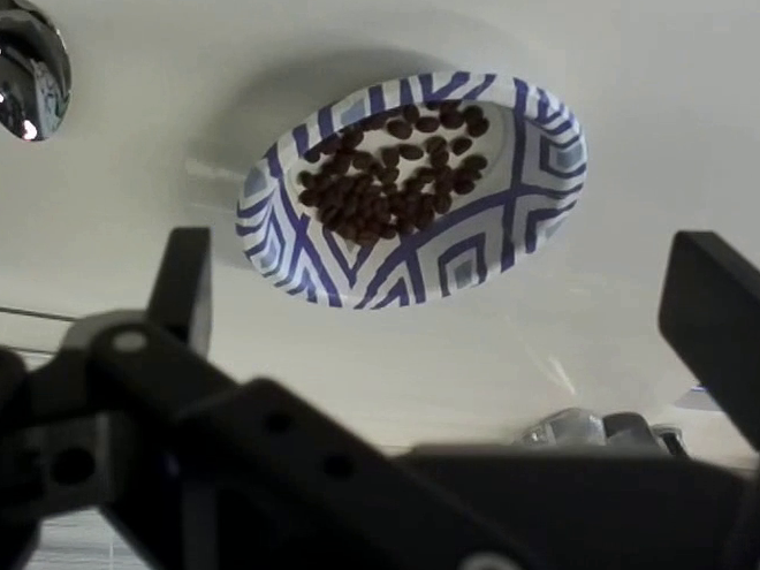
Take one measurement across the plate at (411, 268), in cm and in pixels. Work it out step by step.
Physical size ≈ 14.4 cm
Edge pixels: (245, 248), (581, 131)
Size in the image = √((581 − 245)² + (248 − 131)²) = 356 px
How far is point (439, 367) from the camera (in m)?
0.548
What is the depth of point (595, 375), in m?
0.584
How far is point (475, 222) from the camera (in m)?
0.399
